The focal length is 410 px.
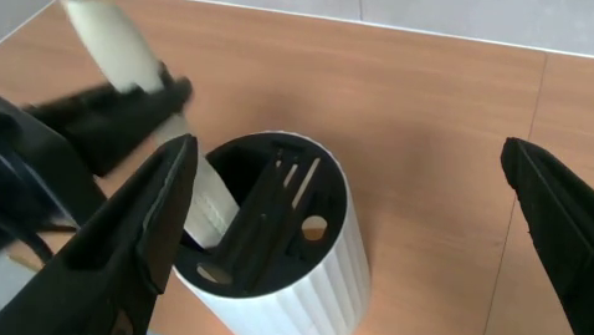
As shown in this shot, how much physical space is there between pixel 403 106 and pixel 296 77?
176mm

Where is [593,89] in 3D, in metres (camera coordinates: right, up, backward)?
(0.406, 0.107, -0.528)

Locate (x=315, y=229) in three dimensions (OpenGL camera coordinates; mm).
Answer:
(13, -42, -281)

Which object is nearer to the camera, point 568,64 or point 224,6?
point 568,64

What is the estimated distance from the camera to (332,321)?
13.54 inches

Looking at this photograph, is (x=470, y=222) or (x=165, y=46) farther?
(x=165, y=46)

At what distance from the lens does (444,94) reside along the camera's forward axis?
0.57m

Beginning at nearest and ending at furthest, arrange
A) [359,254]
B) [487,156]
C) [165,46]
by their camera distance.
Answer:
[359,254] → [487,156] → [165,46]

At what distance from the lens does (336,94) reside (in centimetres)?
60.7

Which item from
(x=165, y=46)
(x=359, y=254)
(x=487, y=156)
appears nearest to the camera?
(x=359, y=254)

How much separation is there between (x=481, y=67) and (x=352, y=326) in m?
0.41

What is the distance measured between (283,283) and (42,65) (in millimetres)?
794

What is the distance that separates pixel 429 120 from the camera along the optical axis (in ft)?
1.80

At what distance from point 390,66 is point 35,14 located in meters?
0.81

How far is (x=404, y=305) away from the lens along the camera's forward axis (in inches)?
17.10

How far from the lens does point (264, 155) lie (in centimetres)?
32.5

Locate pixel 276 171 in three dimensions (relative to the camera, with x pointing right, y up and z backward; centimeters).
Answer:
(-1.5, -0.2, -31.2)

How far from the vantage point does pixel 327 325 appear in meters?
0.34

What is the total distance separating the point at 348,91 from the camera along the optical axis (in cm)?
60.4

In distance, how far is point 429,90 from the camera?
1.890 ft

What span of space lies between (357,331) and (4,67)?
862 mm

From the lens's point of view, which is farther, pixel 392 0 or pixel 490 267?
pixel 392 0

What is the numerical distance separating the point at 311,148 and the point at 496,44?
44.6cm
